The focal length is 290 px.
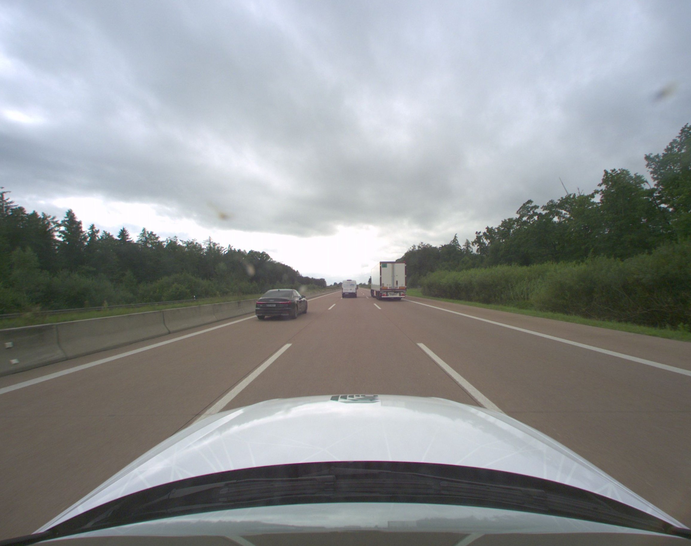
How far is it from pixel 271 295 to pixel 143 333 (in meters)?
4.10

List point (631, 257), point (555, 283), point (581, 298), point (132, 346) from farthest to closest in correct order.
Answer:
point (555, 283) > point (581, 298) > point (631, 257) > point (132, 346)

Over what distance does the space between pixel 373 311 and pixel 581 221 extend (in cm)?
4459

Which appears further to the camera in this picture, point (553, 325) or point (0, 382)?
point (553, 325)

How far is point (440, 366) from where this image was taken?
5.29 metres

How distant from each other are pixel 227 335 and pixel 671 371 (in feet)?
34.2

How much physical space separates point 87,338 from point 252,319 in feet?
15.2

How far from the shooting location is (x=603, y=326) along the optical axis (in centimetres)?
987

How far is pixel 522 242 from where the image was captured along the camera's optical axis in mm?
49128

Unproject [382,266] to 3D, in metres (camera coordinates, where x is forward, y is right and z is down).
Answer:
(27.46, 3.53, -0.59)

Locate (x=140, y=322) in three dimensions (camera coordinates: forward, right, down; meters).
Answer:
(8.92, -6.24, 1.50)

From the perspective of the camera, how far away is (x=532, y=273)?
81.6 ft

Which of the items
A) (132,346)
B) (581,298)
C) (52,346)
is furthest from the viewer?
(581,298)

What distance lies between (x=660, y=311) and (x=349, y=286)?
28.4 m

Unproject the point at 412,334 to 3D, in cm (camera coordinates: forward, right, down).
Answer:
(895, 208, 191)

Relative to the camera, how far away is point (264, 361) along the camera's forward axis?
19.4 feet

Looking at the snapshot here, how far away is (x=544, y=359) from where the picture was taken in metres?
5.69

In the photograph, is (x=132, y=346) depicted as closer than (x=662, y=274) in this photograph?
Yes

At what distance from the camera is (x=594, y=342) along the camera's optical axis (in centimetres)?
731

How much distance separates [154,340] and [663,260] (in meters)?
18.9

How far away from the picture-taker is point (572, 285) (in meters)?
15.9

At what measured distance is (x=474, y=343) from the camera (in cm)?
736
